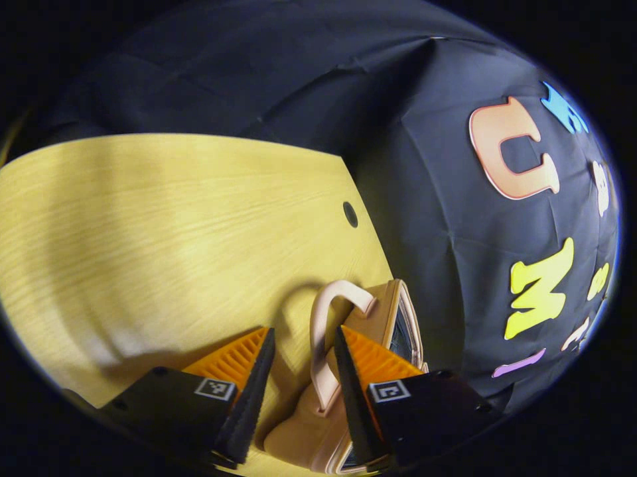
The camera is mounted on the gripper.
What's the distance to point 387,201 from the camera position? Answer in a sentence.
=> From the viewpoint of this photo, point 387,201 is 18.4 inches away.
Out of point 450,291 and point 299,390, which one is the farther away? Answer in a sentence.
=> Between point 450,291 and point 299,390, the greater distance from the camera belongs to point 450,291.
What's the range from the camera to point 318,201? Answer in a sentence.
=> Point 318,201 appears at a camera distance of 10.5 inches.
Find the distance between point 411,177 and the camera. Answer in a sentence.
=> The estimated depth of point 411,177 from the camera is 16.7 inches.
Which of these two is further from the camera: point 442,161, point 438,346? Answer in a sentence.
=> Between point 442,161 and point 438,346, the greater distance from the camera belongs to point 438,346.
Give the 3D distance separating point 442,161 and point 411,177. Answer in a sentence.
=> distance from point 442,161 to point 411,177 is roughly 3.6 inches
